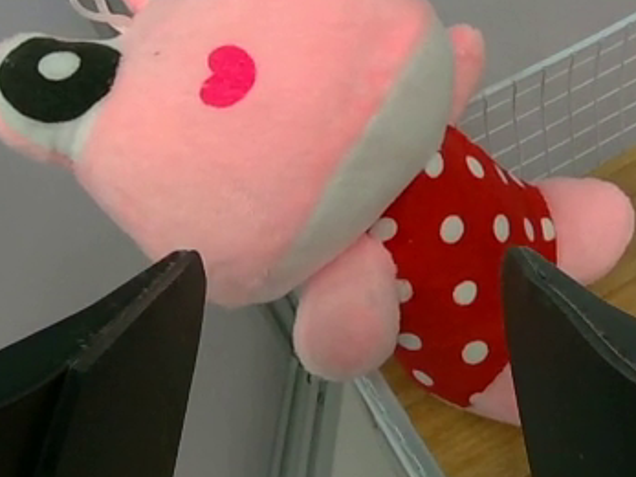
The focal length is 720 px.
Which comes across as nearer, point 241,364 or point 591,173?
point 591,173

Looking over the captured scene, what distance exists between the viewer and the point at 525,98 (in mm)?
272

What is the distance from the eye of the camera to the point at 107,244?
1.610ft

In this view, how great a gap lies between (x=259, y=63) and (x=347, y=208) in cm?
4.2

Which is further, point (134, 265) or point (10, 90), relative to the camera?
point (134, 265)

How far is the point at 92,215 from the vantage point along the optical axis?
476mm

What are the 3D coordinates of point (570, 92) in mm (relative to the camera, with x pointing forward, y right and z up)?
(279, 101, 58)

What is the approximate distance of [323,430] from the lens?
748mm

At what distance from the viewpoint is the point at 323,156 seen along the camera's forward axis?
0.554 feet

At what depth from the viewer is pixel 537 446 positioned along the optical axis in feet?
0.393

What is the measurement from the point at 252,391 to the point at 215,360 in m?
0.084

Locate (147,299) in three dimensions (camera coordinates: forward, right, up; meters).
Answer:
(0.115, -0.027, -0.009)

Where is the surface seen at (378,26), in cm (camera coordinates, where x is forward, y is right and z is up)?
(17.3, 1.5, 5.2)

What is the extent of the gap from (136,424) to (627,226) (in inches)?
7.76

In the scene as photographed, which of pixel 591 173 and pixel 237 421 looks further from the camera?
pixel 237 421

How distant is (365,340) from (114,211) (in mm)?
71

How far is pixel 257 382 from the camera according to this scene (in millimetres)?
717

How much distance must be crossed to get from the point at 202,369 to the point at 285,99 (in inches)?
18.64

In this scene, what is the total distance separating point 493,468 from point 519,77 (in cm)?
13.9

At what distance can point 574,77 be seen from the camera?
10.79 inches

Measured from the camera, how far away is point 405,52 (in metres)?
0.176

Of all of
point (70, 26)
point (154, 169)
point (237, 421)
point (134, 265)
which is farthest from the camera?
point (237, 421)

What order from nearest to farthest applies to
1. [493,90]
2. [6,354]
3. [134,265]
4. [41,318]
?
[6,354] < [493,90] < [41,318] < [134,265]
